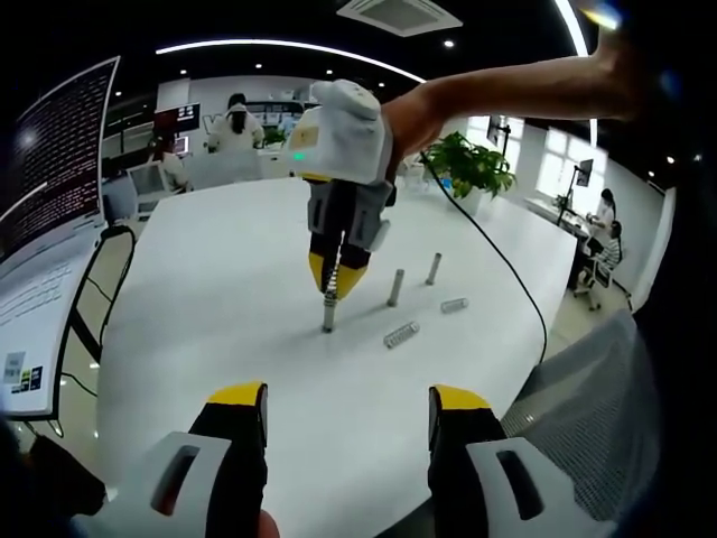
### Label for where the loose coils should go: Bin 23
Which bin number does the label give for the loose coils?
Bin 23

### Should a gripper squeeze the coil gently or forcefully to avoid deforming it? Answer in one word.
Gently

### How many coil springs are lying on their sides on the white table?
There are two springs lying on the table.

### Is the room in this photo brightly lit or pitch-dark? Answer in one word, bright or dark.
Bright

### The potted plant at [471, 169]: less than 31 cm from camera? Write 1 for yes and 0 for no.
0

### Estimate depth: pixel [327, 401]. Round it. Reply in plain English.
21 cm.

